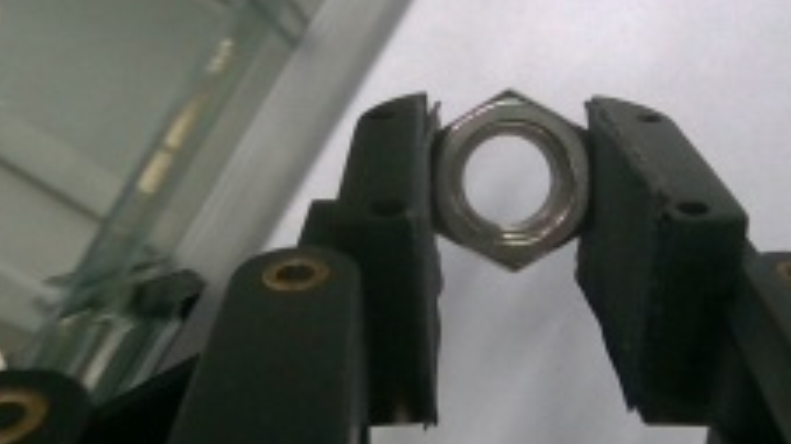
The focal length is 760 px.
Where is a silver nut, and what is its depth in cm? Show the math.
Position in the image: (512, 242)
Opposite edges: (511, 92), (511, 267)
Span in pixels = 267 - 92 = 175 px
True span ≈ 2.4 cm
Depth = focal length * true span / span in pixels = 760 * 2.4 / 175 = 10.4 cm
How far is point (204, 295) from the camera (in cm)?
13.6
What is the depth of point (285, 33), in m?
0.13
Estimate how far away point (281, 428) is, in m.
0.06
